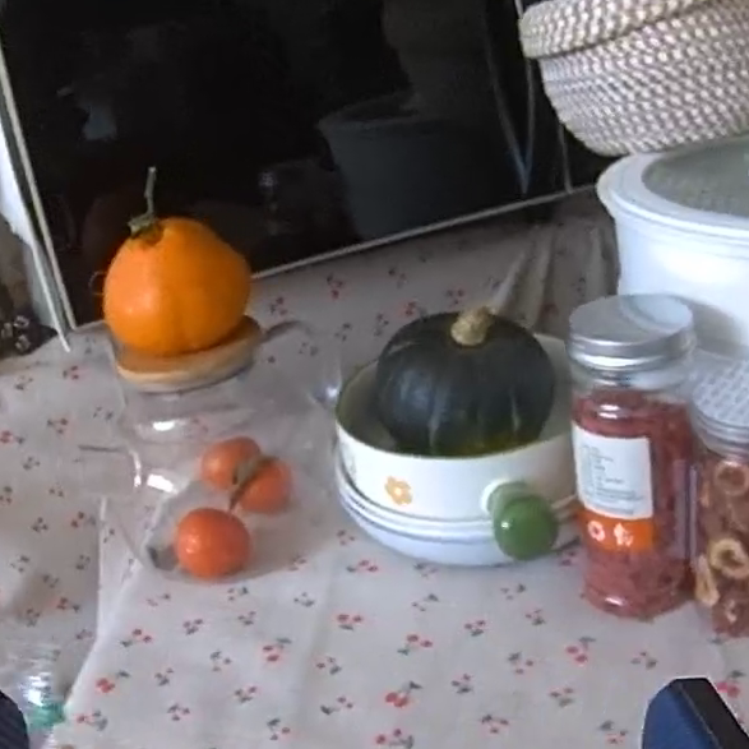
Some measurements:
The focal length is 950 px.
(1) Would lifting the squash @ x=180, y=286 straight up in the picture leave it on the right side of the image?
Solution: No.
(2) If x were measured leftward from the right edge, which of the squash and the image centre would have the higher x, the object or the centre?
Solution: The object.
